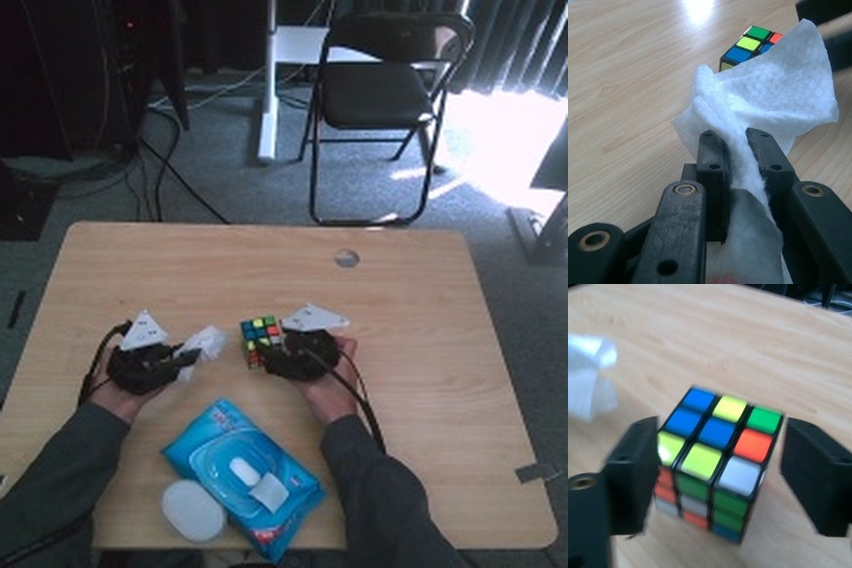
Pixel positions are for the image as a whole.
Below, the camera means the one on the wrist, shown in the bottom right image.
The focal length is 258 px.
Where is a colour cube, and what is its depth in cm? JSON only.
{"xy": [714, 466], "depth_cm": 11.5}
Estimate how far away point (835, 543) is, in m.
0.14
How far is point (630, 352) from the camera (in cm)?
28.2
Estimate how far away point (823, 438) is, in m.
0.08
